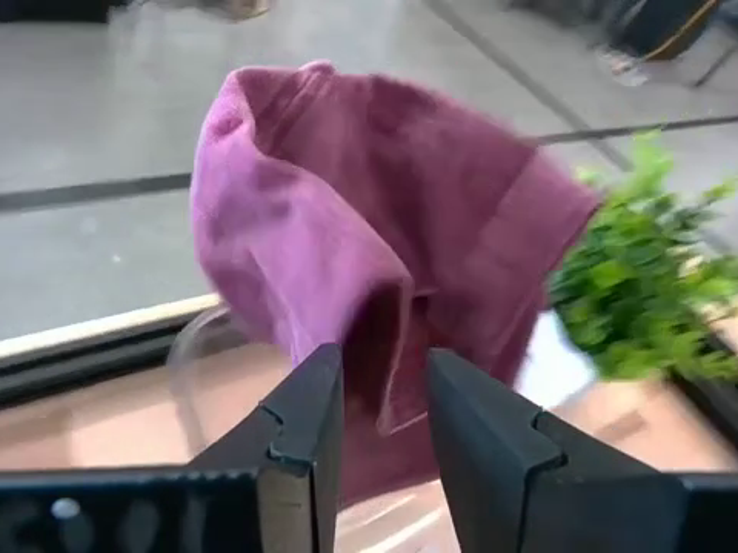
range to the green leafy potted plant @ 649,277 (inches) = 10.2
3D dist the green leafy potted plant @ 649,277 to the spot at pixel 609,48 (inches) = 168.3
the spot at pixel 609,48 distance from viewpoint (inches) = 149.8
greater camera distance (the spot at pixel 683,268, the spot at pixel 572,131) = spot at pixel 572,131
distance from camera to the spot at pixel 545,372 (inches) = 13.7
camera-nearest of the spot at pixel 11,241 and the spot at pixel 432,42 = spot at pixel 11,241
